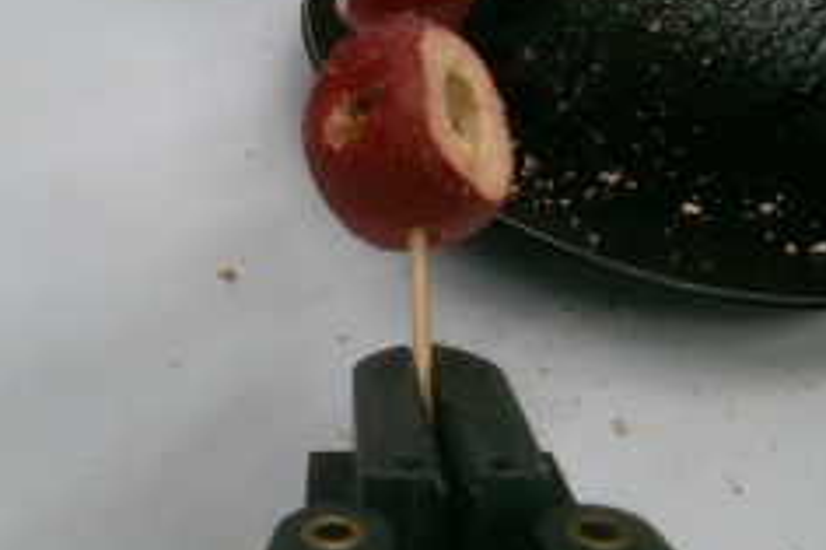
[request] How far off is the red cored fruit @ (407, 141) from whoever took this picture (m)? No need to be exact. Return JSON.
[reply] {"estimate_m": 0.09}
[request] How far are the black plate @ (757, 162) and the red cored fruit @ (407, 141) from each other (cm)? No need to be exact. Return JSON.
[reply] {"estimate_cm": 18}
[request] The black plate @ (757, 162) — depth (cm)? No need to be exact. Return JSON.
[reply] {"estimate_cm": 22}
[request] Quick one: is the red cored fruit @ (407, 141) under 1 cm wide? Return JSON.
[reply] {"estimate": false}
